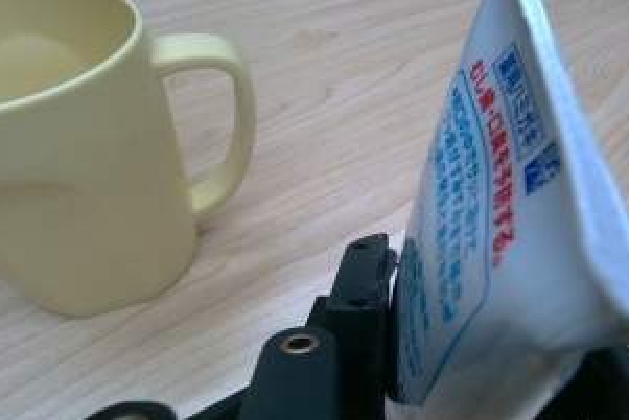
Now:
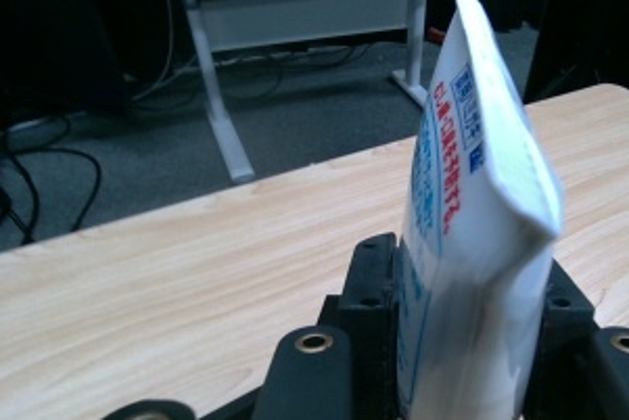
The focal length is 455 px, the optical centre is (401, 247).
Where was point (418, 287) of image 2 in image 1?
on the gripper
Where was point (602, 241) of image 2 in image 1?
[412, 29]
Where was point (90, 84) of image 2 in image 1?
out of view
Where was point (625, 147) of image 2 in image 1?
out of view
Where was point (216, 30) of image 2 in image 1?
out of view
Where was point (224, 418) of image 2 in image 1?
on the gripper
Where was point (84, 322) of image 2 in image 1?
out of view
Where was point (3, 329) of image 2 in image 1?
out of view
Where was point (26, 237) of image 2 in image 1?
out of view
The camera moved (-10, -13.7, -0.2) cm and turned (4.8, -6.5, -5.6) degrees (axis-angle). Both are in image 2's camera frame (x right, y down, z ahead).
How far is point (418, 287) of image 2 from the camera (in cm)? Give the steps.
Same point in image 1: it moves with the camera, so can't triangulate
Estimated depth ≈ 7.1 cm
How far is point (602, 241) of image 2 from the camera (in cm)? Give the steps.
Same point in image 1: (412, 29)
Lens distortion: small
Without the rotation = (412, 29) rotated by (-4.8, 6.5, 5.6) degrees = (482, 76)
Parallax in y = 76 - 241 = -165 px
Pixels from centre = 76 - 247 = -171 px
Depth = (focal length * move down - pixels from centre * move ahead) / parallax = (455 * (-13.7) - (-171) * (-0.2)) / (-165) = (-6233.5 - 34.2) / (-165) = -6267.7 / (-165) = 38.0 cm
